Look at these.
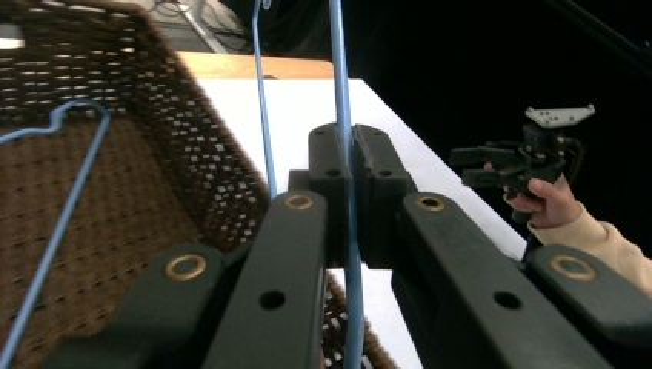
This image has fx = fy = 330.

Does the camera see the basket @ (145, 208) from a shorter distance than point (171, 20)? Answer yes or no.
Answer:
Yes.
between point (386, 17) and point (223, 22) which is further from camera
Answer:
Point (223, 22).
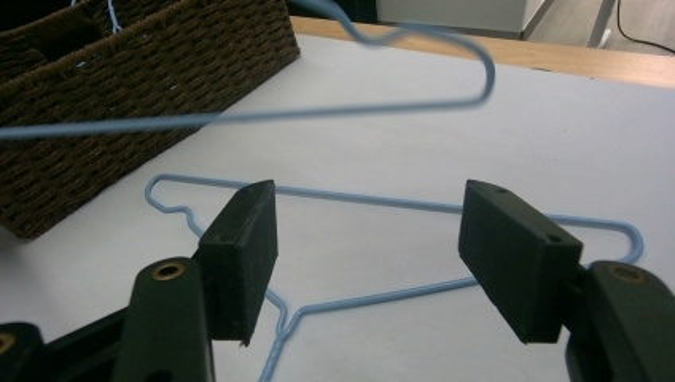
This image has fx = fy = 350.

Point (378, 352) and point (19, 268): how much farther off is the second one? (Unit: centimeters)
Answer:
10.3 centimetres.
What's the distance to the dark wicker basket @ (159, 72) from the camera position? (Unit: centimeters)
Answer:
34.9 centimetres.
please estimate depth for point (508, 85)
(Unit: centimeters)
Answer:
34.4 centimetres.
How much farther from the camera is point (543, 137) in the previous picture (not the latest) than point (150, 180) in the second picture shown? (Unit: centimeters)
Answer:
7.4 centimetres.
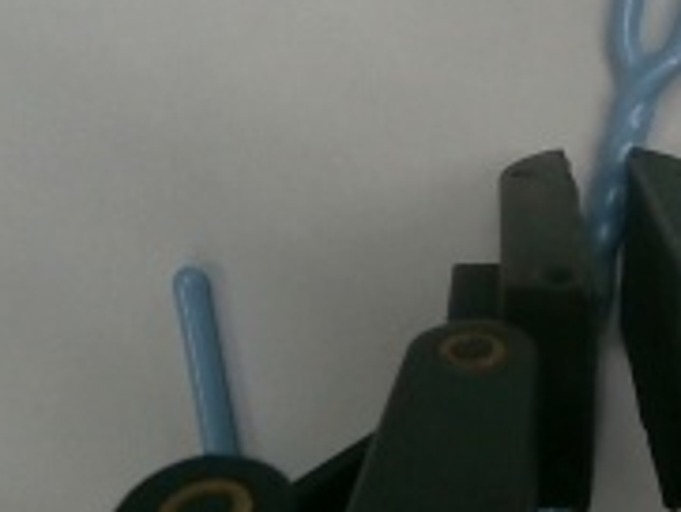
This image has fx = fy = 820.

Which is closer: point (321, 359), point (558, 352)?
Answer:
Point (558, 352).
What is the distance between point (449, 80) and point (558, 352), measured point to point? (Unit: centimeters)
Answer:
5.2 centimetres.
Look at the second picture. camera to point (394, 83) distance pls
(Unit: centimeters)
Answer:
38.6 centimetres.
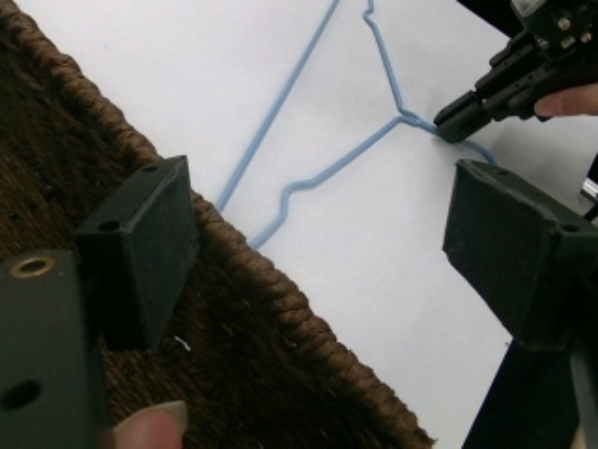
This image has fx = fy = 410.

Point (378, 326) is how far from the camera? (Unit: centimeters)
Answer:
24.3 centimetres.
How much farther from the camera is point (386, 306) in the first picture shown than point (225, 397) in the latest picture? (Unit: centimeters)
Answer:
18.5 centimetres.
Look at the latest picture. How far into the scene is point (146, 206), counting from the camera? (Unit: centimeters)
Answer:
8.0 centimetres.
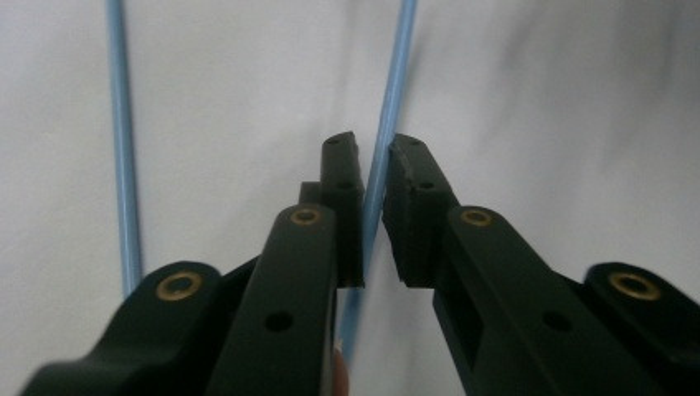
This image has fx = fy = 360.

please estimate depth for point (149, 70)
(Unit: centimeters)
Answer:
12.1 centimetres.
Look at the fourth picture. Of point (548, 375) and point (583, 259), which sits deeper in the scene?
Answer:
Point (548, 375).
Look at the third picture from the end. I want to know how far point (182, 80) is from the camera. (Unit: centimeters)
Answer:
12.4 centimetres.
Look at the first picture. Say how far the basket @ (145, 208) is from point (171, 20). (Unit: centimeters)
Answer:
193.5 centimetres.
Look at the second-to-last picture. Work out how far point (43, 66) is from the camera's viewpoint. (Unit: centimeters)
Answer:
12.3 centimetres.
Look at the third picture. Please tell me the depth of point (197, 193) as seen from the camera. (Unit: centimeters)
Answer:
12.3 centimetres.
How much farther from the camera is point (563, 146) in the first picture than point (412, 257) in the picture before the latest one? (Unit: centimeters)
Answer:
13.4 centimetres.
